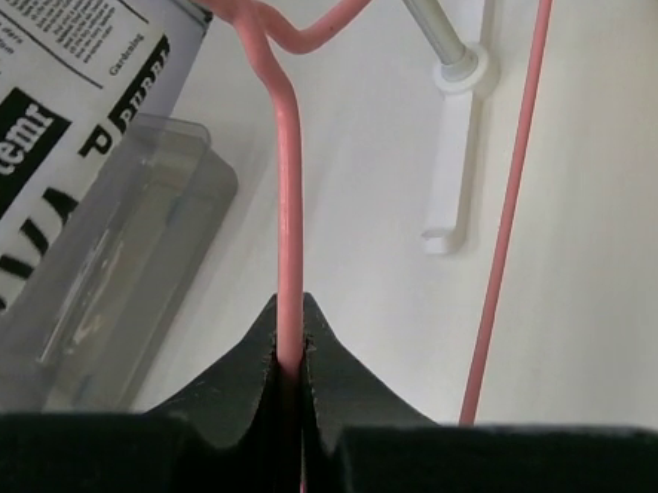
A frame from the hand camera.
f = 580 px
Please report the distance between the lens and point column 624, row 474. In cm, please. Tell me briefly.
Point column 624, row 474 sits 3 cm from the camera.
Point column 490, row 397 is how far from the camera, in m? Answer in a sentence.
Relative to the camera, point column 490, row 397 sits at a depth of 0.44 m.
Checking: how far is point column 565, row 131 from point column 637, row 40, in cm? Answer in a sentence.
The actual distance between point column 565, row 131 and point column 637, row 40 is close to 9 cm.
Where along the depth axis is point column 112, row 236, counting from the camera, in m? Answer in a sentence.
From the lens, point column 112, row 236 is about 0.85 m away.
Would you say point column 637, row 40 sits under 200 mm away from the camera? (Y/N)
N
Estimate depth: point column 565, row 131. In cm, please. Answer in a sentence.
Looking through the camera, point column 565, row 131 is about 49 cm away.
